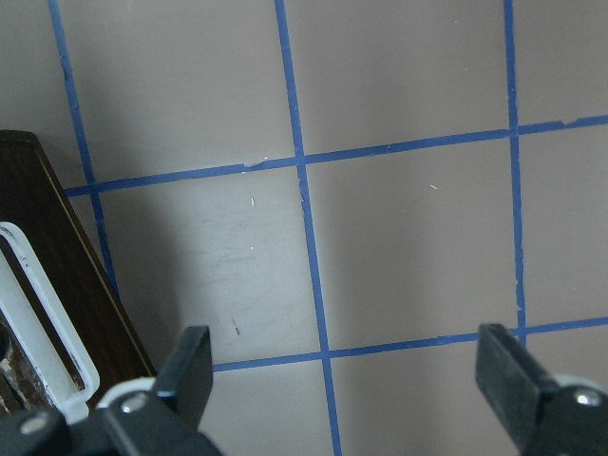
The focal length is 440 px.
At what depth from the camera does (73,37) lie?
0.465 metres

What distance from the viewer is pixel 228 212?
0.500 m

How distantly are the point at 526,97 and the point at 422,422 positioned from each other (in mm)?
400

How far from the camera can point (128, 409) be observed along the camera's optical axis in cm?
9.6

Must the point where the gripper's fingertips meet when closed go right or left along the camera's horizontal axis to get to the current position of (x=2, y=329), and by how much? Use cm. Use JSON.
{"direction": "left", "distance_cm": 25.4}

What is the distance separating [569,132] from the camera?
48.3cm

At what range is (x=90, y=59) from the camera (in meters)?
0.469

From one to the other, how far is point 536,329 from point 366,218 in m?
0.244

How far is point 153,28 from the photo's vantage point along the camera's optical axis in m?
0.463

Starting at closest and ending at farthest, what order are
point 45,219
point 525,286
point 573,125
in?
1. point 45,219
2. point 573,125
3. point 525,286

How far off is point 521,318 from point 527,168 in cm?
17.6

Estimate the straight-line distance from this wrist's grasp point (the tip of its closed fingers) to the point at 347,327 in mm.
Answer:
377

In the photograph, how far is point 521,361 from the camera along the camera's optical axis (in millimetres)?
118

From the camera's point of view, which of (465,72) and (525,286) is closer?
(465,72)

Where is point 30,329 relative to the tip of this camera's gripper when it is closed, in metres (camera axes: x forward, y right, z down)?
(0.200, -0.239, 0.045)

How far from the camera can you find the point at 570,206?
499 mm

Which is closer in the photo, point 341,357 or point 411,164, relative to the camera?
point 411,164

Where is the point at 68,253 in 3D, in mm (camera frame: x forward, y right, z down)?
(464, -254, 28)

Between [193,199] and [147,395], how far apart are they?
40.8cm

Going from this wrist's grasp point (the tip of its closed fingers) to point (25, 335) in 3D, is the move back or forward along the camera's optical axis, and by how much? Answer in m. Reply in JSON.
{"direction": "forward", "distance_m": 0.195}

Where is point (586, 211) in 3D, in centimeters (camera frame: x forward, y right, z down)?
(49.9, 31.0, -1.7)

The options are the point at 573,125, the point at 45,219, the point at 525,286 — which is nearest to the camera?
the point at 45,219

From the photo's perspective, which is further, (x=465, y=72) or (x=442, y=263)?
(x=442, y=263)

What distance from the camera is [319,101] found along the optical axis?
47.7 centimetres

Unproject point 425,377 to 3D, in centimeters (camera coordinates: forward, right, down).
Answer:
(53.9, 13.8, 18.3)

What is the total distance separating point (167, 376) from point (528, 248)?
487mm

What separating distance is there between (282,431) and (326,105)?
1.298ft
